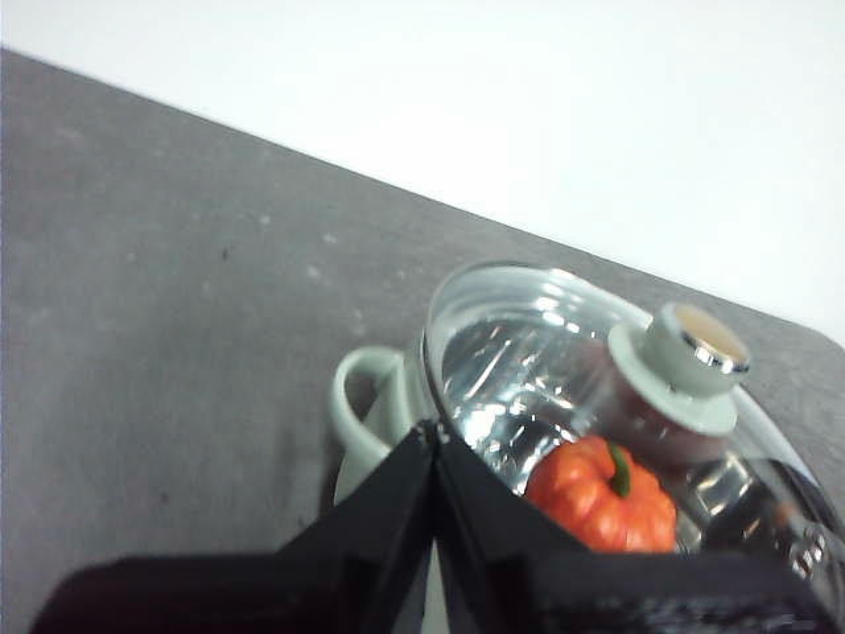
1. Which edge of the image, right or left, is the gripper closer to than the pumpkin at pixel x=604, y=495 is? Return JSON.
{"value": "left"}
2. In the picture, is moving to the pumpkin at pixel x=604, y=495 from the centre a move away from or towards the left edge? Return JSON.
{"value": "away from"}
